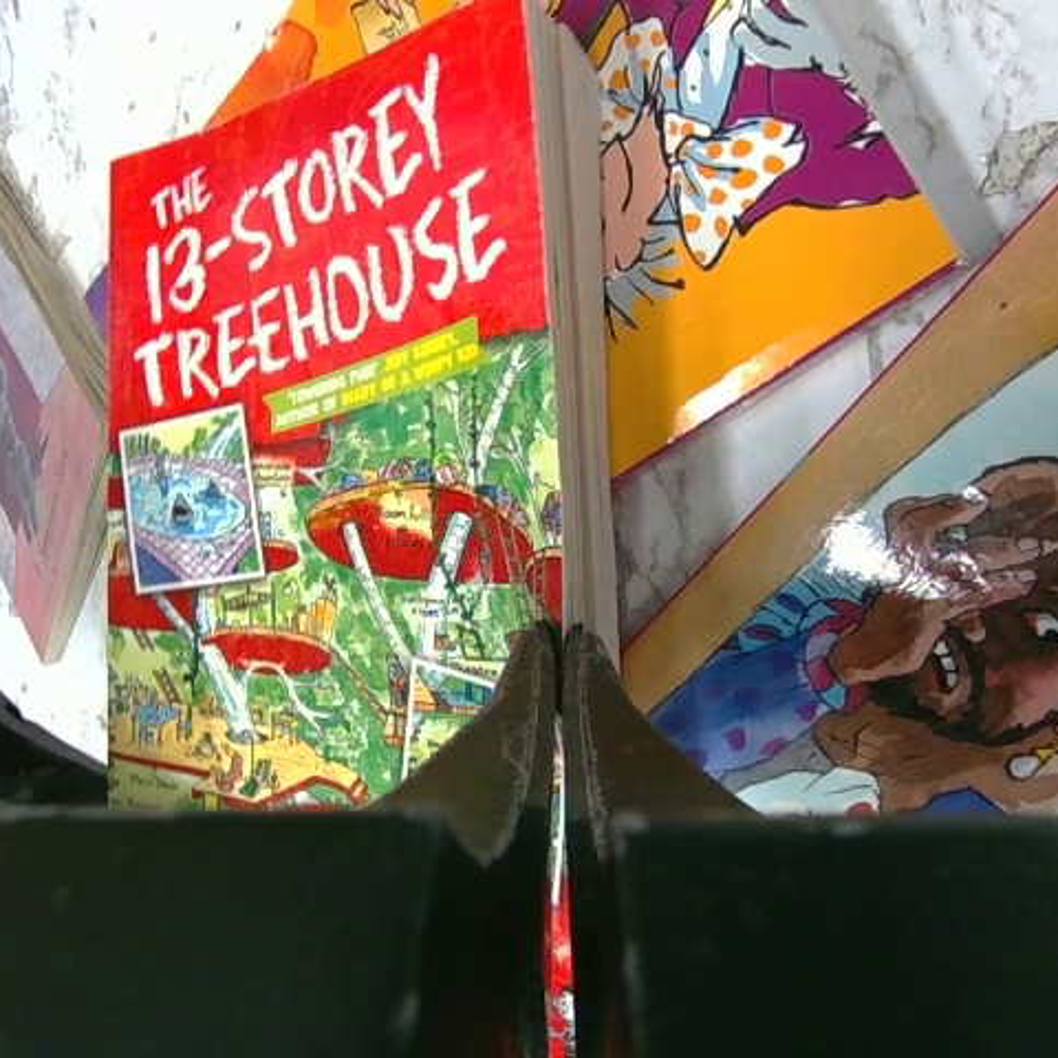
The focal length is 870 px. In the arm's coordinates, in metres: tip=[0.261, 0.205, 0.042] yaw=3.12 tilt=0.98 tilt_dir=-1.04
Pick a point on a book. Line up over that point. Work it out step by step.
Book: at (355, 303)
Going straight down, the gripper lands at: (653, 627)
Error right in the picture ≈ -0.043 m
Error up in the picture ≈ 0.063 m
Picture right, in the arm's axes = (cos(yaw), sin(yaw)) = (cos(3.12), sin(3.12)) = (-1.000, 0.022)
Picture up, in the arm's axes = (-sin(yaw), cos(yaw)) = (-0.022, -1.000)
Move = error right × picture right + error up × picture up = -0.043 × (-1.000, 0.022) + 0.063 × (-0.022, -1.000) = (0.042, -0.064) m
New position = tip + move = (0.261, 0.205) + (0.042, -0.064) = (0.303, 0.141) m
Length of the move = √(0.042² + (-0.064)²) = 0.077 m
Lined up before moving (within 0.02 m)? 0.077 ≥ 0.02, so no
